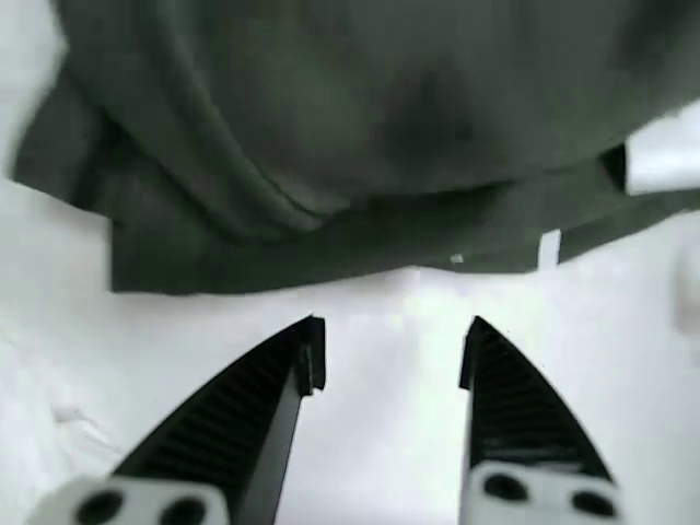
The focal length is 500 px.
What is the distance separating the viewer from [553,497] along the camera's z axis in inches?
2.79

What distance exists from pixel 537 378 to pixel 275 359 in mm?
56

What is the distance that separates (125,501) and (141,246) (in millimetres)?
87

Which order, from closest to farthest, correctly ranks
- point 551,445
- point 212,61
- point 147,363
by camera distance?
point 551,445
point 212,61
point 147,363

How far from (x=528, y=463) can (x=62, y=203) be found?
131 mm

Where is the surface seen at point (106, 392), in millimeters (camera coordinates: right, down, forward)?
(-77, 45, 165)

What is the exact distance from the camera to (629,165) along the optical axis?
0.420ft

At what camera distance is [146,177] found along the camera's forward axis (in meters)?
0.140

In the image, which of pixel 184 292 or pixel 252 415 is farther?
pixel 184 292

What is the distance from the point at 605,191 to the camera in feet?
0.439

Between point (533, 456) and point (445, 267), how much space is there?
0.070m

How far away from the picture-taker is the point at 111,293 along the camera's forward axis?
150 millimetres

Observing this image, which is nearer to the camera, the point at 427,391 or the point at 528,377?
the point at 528,377

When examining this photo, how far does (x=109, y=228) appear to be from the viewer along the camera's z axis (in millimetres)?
141

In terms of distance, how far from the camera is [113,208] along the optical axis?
0.457ft

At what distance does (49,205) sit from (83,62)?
0.042m

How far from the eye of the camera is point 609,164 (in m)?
0.132

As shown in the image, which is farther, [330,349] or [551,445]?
[330,349]

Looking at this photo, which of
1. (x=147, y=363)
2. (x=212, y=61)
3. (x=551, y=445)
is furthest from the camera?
(x=147, y=363)

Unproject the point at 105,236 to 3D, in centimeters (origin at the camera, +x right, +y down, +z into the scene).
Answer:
(-6.6, -0.6, 14.2)

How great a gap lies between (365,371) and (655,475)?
0.379 feet

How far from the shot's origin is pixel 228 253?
149 mm

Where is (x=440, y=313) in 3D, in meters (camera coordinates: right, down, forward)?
(0.031, 0.017, 0.152)
